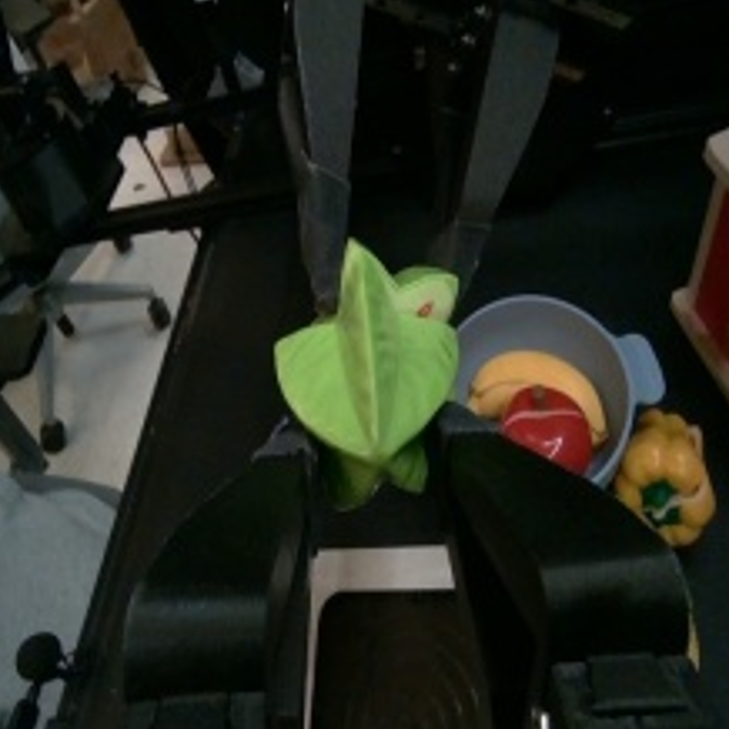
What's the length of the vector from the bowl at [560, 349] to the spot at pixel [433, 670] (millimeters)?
176 mm
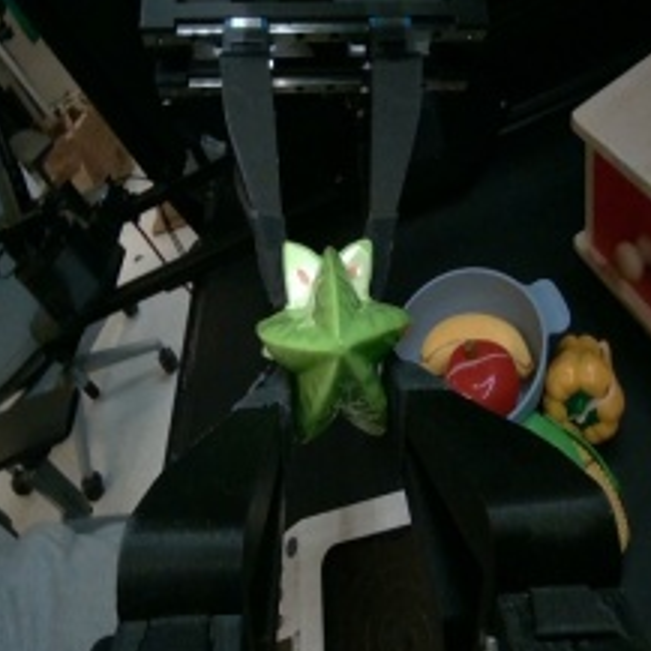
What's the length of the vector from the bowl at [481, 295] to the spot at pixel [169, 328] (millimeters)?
1714 mm
